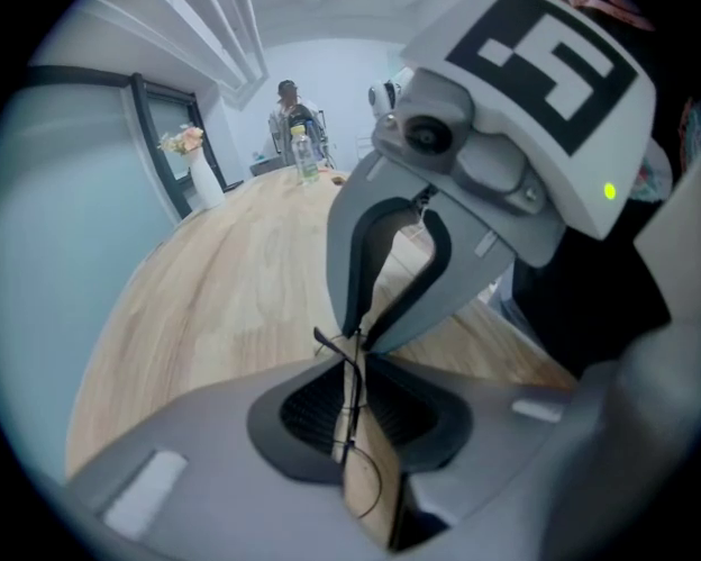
> What is the depth value of point (290, 175)? (in meters)
about 0.687 m
> How big is the depth gap between point (283, 196) and the wooden table at (208, 306)? (in meters)
about 0.263 m
> What is the depth separation between point (342, 205) and point (226, 217), the farther of the two? (in meters)
about 0.351 m
> What's the 3D distance the wooden table at (208, 306) to point (338, 168)? (in meters)
about 3.082 m
> How far is point (240, 170) from where the picture was taken? (in meters)
about 1.502 m
> Camera-wise, point (338, 168) or point (329, 206), which is closer?
point (329, 206)
